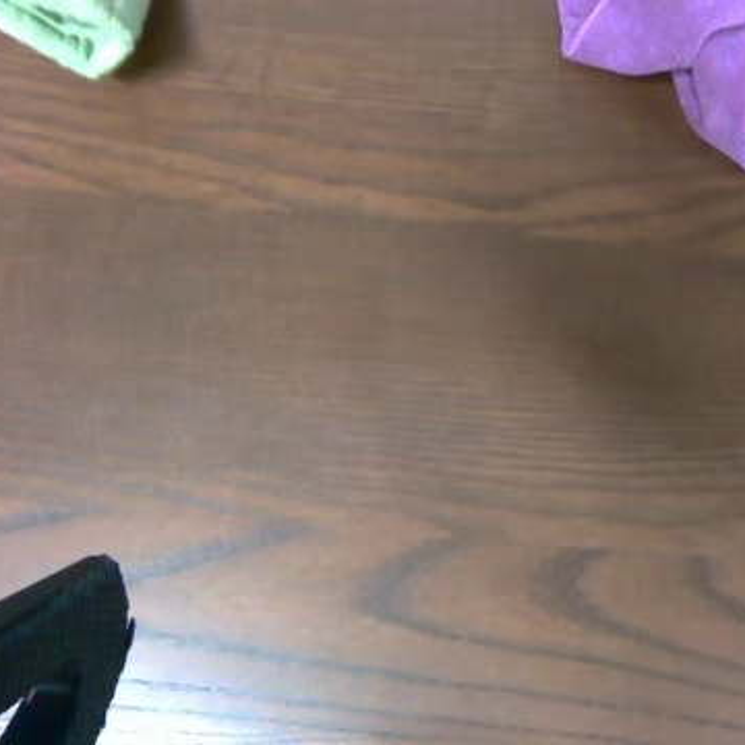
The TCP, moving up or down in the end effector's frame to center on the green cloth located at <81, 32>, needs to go 9 cm up.
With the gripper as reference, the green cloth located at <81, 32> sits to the left.
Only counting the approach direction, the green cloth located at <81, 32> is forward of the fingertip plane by 35 cm.
